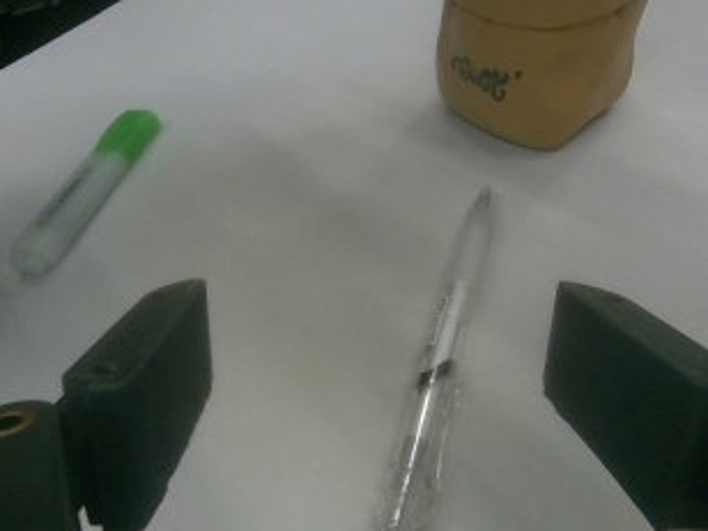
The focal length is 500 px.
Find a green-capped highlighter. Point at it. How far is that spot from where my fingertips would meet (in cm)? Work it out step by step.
Where the fingertips would meet: pixel (371, 305), depth: about 11.2 cm
Green-capped highlighter: pixel (81, 196), depth: about 26.7 cm
Forward = object depth - fingertip depth = 26.7 - 11.2 = 15.5 cm
Right of the fingertips: about -14.3 cm
Down from the fingertips: about -4.9 cm
Distance = sqrt(forward^2 + right^2 + down^2) = sqrt(15.5^2 + (-14.3)^2 + (-4.9)^2) = 21.7 cm
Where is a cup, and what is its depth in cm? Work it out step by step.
Pixel: (536, 70)
Opposite edges: (437, 74), (630, 74)
Apparent size = 630 - 437 = 193 px
Actual size: about 8.1 cm
Depth = focal length * actual size / apparent size = 500 * 8.1 / 193 = 21.0 cm
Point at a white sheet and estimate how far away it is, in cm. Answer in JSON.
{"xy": [306, 173], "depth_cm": 25.3}
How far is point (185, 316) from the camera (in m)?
0.084
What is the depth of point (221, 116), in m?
0.304
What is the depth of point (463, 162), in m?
0.233
